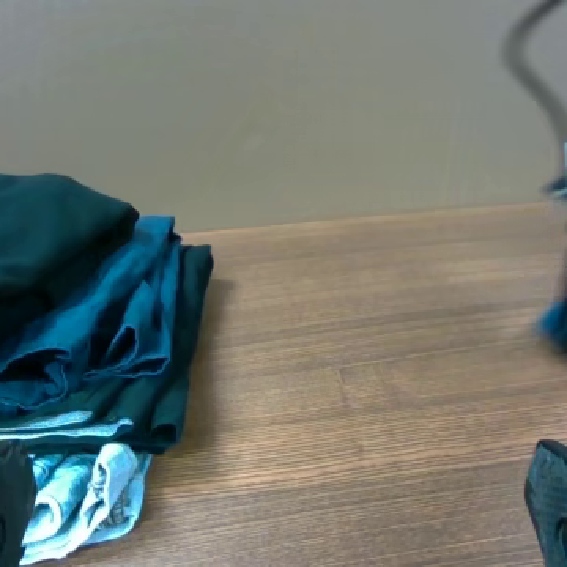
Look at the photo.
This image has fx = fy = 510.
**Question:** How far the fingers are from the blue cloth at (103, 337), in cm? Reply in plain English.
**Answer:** It measures 23.6 cm.

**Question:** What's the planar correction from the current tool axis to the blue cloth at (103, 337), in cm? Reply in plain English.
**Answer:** Shift 10.8 cm to the left and 9.1 cm down.

